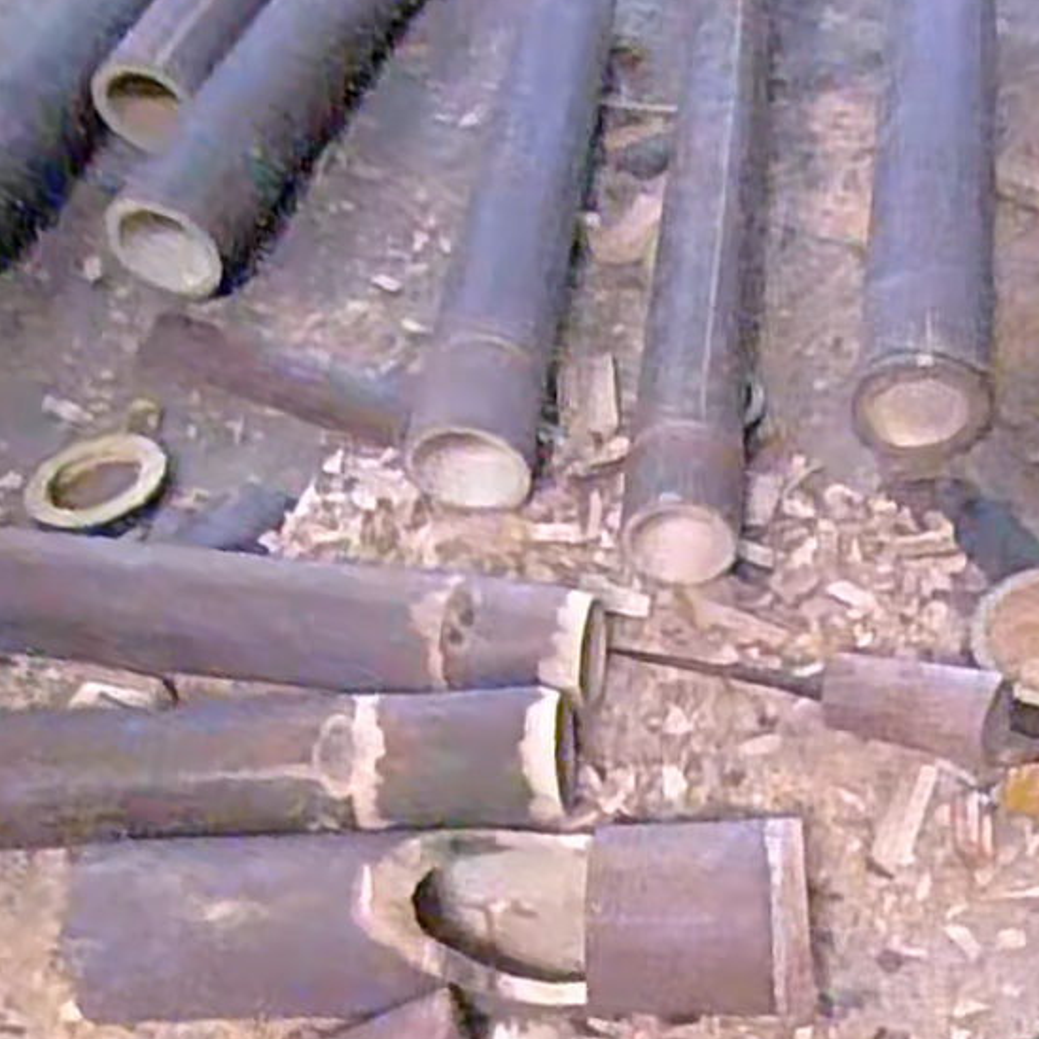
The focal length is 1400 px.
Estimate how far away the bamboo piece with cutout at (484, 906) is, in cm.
59.4
